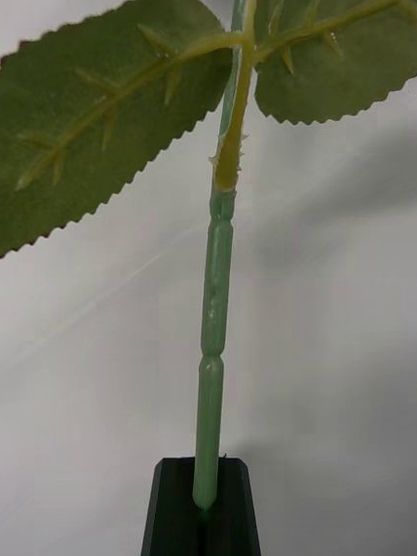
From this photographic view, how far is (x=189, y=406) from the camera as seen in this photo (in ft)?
0.455

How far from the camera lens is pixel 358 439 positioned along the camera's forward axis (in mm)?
130

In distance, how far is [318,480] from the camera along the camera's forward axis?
0.132 meters

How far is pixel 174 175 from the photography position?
0.141 metres

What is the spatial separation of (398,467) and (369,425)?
17 millimetres

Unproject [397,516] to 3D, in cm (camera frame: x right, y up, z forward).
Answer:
(6.4, -8.0, 12.8)

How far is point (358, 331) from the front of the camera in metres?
0.131

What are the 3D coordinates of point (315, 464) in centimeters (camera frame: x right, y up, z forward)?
(3.7, -6.5, 13.2)

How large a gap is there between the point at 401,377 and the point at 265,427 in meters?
0.049

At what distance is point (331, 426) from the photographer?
13.1 centimetres

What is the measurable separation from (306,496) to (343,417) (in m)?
0.031

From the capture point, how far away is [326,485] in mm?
131

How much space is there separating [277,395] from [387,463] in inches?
1.68

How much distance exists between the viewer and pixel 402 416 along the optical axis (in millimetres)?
129

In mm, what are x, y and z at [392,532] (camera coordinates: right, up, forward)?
(62, -86, 128)

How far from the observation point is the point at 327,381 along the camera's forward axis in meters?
0.132
